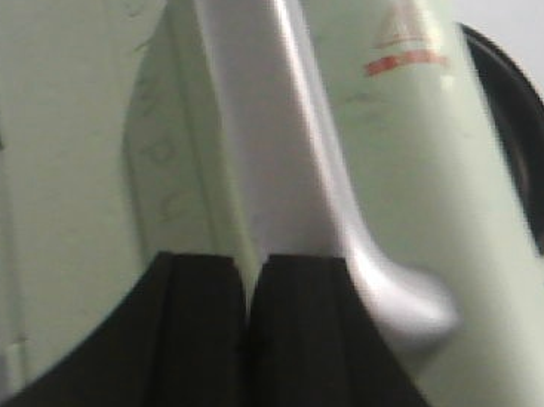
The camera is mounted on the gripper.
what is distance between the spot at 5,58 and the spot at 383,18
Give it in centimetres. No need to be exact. 16cm
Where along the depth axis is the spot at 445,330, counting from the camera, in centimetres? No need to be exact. 16cm
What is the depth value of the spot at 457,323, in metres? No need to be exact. 0.16m
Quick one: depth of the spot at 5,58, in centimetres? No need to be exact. 27cm
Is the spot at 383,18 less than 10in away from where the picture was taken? yes
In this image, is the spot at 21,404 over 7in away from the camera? no
